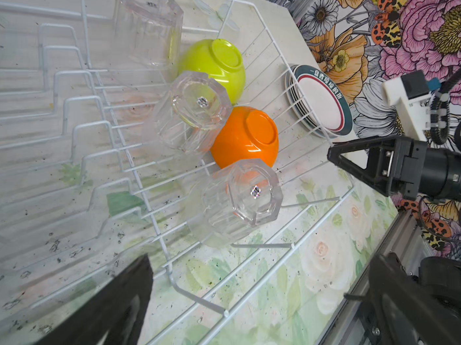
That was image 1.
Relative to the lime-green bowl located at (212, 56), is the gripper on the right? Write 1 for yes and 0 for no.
1
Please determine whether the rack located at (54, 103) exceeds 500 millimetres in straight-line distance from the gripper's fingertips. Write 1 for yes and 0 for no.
0
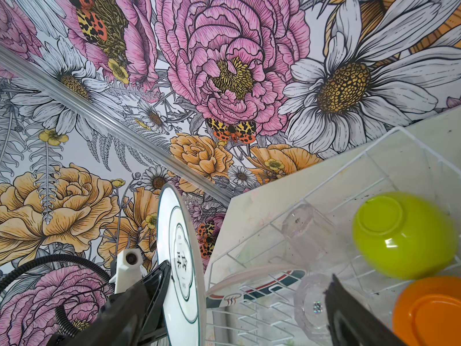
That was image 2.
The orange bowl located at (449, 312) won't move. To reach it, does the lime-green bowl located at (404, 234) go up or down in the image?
Down.
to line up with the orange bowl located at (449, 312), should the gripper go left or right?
Right.
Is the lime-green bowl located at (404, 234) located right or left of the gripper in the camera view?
Right.
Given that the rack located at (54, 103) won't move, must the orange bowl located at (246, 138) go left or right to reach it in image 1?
Left.
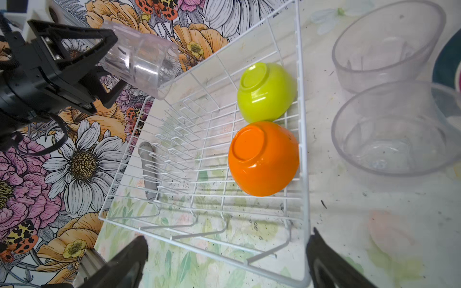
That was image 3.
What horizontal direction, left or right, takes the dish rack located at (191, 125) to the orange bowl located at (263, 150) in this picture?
Right.
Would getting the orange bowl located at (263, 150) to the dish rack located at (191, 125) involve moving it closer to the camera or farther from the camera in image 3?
Farther.
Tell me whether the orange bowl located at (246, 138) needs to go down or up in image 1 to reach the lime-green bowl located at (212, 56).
Up.
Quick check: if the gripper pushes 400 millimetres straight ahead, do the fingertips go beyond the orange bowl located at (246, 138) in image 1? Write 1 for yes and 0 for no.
1
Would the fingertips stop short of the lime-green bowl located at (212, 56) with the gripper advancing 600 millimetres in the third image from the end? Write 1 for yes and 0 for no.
0
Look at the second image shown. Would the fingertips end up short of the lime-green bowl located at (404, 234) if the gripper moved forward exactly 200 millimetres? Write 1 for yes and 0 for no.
0
